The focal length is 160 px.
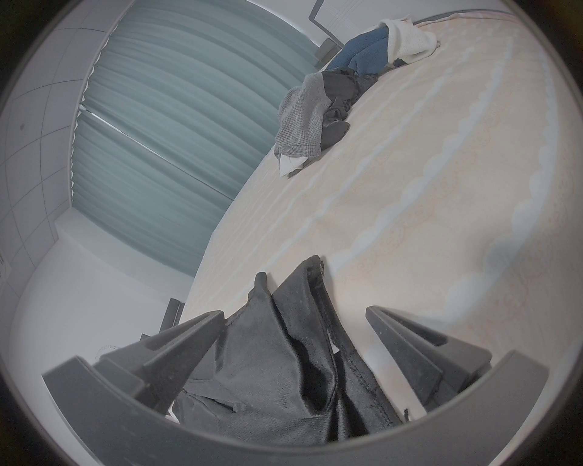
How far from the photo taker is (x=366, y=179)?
0.493 feet

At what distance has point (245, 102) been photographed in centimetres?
113.1

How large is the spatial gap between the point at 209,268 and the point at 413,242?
78.2 cm

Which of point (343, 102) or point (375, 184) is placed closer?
point (375, 184)

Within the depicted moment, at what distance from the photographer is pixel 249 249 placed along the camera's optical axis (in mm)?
331

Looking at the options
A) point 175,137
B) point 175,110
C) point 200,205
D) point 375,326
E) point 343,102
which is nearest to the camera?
point 375,326

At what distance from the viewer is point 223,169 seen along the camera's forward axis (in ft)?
4.846

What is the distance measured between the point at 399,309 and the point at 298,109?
0.303m

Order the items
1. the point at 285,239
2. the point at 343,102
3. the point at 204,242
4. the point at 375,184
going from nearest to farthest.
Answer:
1. the point at 375,184
2. the point at 285,239
3. the point at 343,102
4. the point at 204,242

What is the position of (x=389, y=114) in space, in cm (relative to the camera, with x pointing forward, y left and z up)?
(16.4, -13.7, 16.5)

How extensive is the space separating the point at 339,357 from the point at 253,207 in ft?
1.538

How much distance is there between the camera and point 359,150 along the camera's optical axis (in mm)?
184

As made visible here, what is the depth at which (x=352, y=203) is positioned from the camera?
152 mm

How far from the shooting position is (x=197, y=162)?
54.58 inches

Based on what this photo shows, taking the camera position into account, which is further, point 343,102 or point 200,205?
point 200,205

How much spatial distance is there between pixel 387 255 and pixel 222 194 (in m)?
1.807

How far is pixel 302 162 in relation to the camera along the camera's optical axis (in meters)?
0.283

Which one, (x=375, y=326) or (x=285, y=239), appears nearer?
(x=375, y=326)

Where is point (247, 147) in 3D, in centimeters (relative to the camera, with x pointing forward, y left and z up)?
(137.7, 42.1, 82.7)

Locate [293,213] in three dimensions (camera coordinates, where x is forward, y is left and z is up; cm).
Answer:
(24.3, -0.4, 3.1)

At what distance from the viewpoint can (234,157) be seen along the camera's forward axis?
1420 mm

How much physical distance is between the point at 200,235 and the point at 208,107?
1.517m

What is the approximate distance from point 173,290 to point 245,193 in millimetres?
2197
